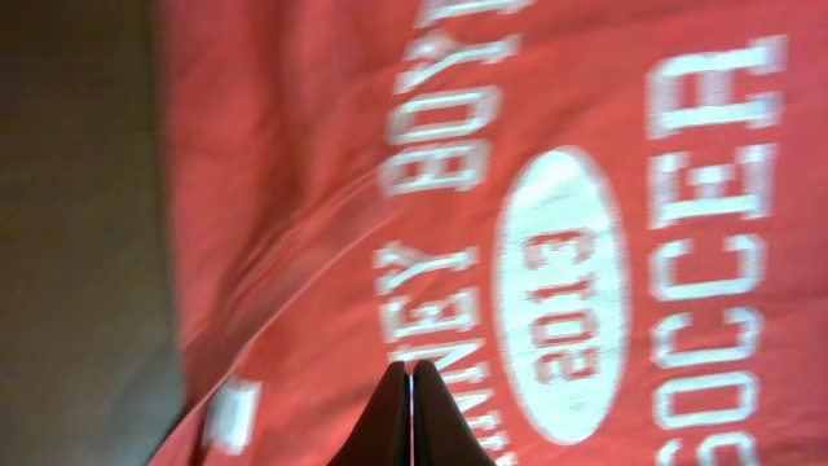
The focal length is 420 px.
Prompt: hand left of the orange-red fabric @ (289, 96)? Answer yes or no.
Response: No.

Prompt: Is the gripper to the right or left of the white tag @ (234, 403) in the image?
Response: right

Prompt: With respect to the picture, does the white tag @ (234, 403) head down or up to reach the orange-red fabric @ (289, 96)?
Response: up

